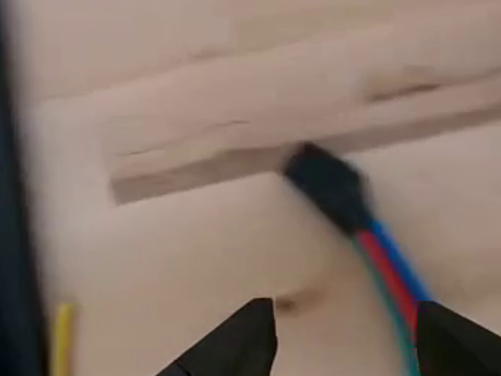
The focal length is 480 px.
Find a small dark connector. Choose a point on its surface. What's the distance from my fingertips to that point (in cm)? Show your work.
Where the fingertips would meet: pixel (347, 324), depth ≈ 11.0 cm
Small dark connector: pixel (320, 174), depth ≈ 17.9 cm
Forward = object depth - fingertip depth = 17.9 - 11.0 = 6.9 cm
Right of the fingertips ≈ -0.4 cm
Down from the fingertips ≈ -4.4 cm
Straight-line distance = √(forward² + right² + down²) = √(6.9² + (-0.4)² + (-4.4)²) = 8.2 cm
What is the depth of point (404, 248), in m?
0.185
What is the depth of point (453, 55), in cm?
18.0
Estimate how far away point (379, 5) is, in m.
0.178
